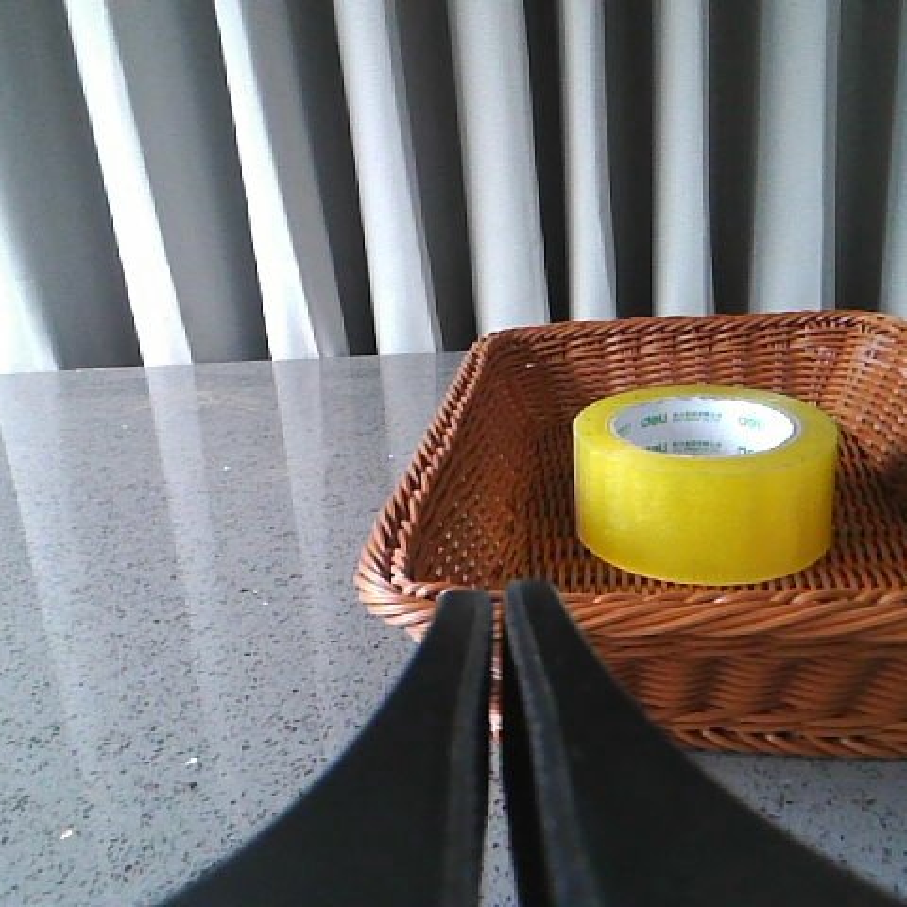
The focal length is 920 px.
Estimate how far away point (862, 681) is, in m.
0.269
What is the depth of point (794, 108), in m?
0.691
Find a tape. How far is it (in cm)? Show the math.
Location: (705, 480)
Opposite edges: (575, 485), (832, 485)
Size in the image = 832 - 575 = 257 px
Actual size ≈ 10.4 cm
Depth = focal length * actual size / size in the image = 920 * 10.4 / 257 = 37.2 cm
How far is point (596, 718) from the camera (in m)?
0.079
